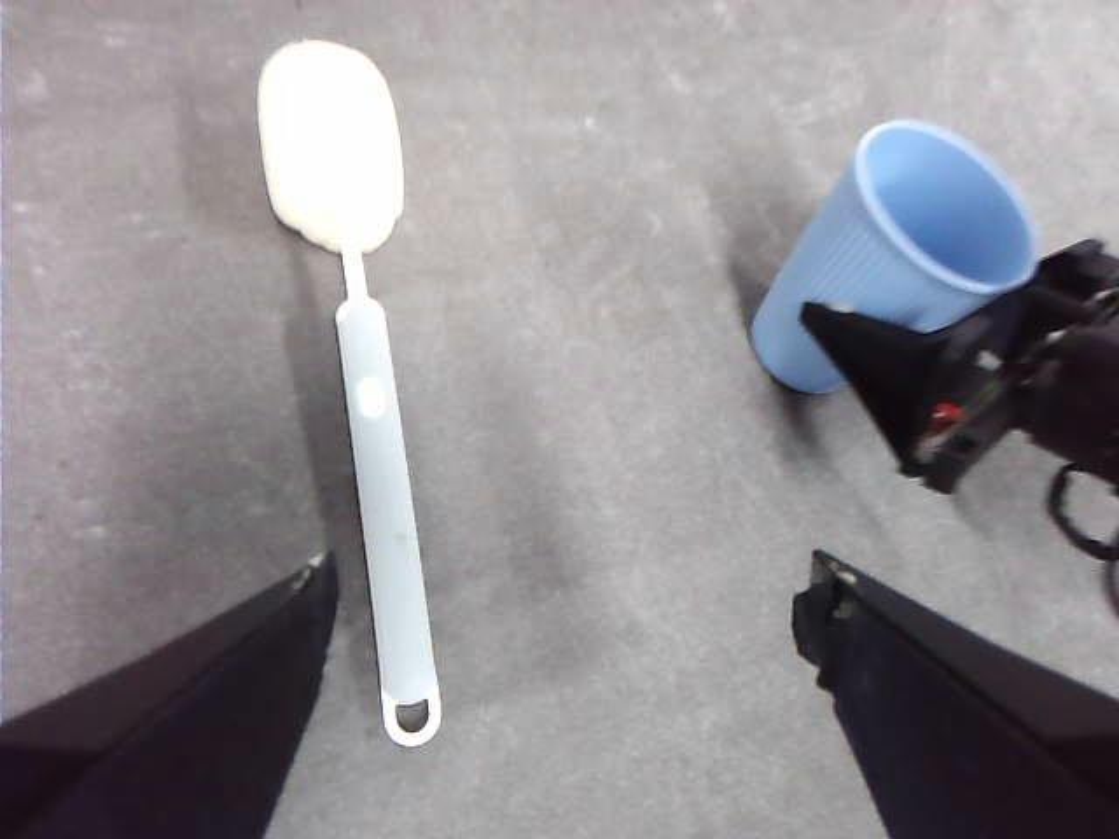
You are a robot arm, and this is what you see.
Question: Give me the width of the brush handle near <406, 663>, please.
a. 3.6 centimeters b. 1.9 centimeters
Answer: b

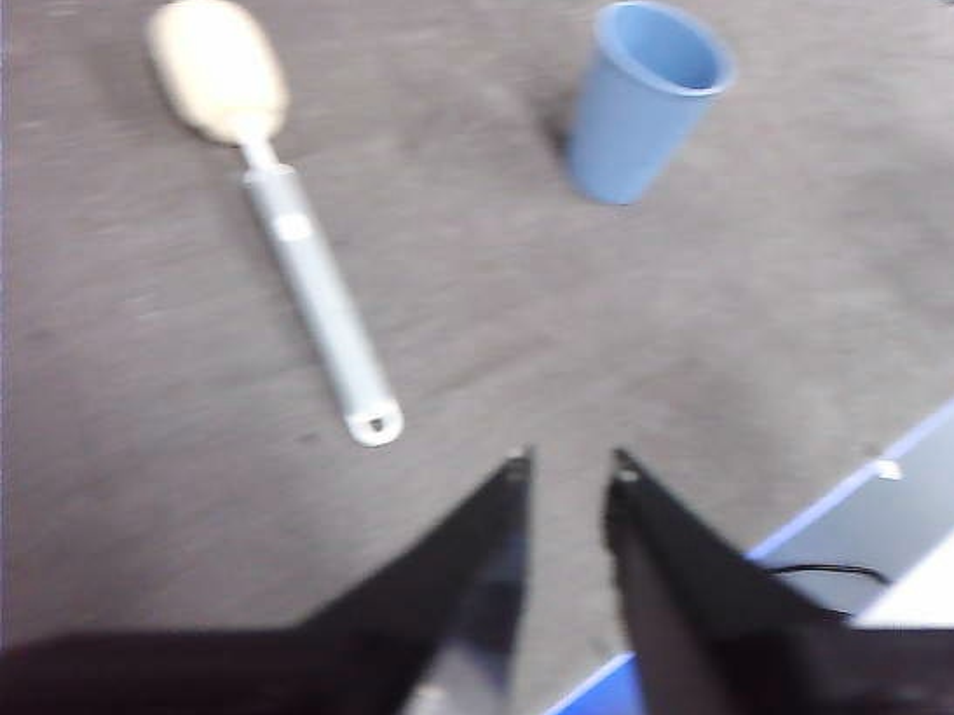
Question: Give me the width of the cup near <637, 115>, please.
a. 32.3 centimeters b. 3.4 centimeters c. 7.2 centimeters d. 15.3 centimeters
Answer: c

